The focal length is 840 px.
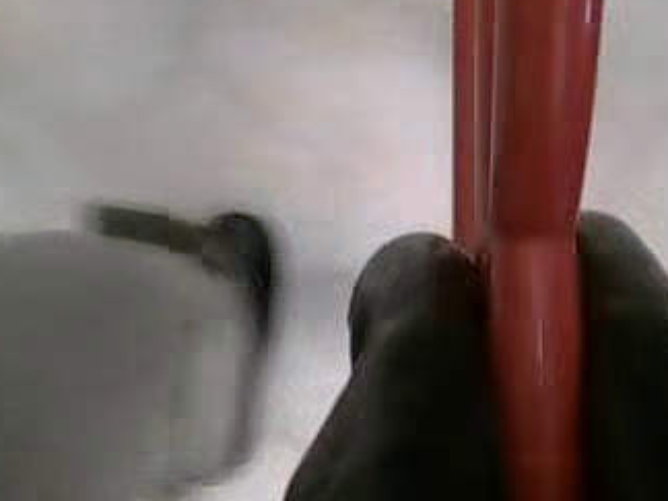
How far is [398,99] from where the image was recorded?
2.046ft

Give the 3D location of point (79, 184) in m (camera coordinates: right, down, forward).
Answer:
(-0.185, -0.047, 0.618)

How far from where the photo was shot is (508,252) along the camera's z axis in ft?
0.232

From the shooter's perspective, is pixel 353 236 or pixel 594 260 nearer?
pixel 594 260

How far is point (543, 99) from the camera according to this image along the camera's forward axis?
66 millimetres

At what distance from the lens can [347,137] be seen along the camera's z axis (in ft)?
2.046

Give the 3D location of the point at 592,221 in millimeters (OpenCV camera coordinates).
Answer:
(26, -3, 82)

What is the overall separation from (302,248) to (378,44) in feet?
0.534

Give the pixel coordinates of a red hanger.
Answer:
(535, 102)

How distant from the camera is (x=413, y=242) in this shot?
9.3cm

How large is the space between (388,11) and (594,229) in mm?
567

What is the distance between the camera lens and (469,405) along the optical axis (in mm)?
65

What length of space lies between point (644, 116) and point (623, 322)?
0.613 metres

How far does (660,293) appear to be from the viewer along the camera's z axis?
0.237ft

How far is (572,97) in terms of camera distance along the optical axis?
0.218 ft

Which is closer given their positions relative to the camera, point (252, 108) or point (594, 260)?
point (594, 260)
